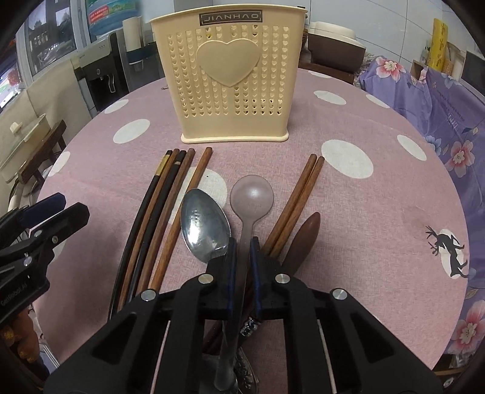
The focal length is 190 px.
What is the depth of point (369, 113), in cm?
27.9
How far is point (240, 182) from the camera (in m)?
0.167
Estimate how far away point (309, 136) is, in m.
0.219
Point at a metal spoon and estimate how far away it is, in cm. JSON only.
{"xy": [204, 225], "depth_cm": 12.3}
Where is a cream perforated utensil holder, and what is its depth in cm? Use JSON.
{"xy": [229, 60], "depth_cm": 13.6}
